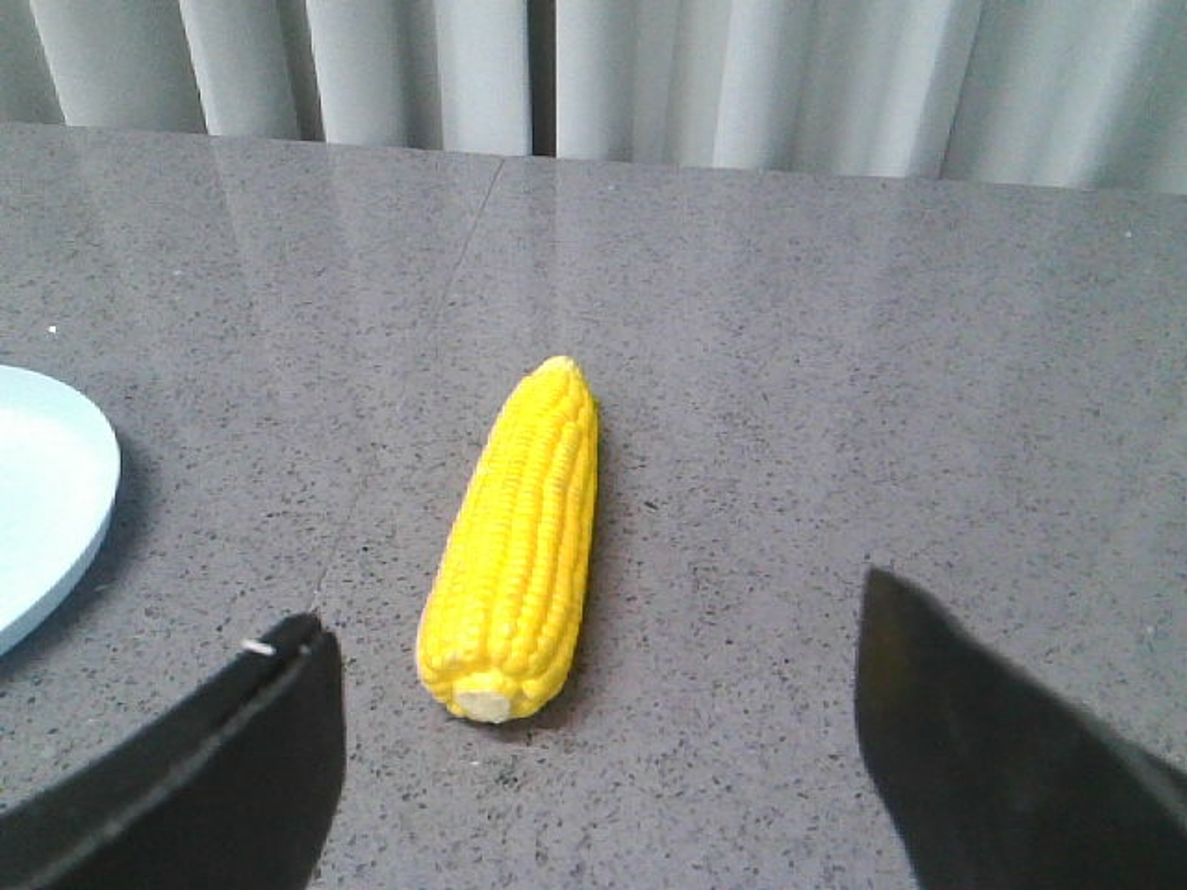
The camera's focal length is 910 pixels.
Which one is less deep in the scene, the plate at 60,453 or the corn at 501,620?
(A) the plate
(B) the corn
(B)
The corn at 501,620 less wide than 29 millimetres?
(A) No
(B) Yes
(A)
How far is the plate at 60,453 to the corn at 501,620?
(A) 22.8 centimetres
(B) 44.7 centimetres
(A)
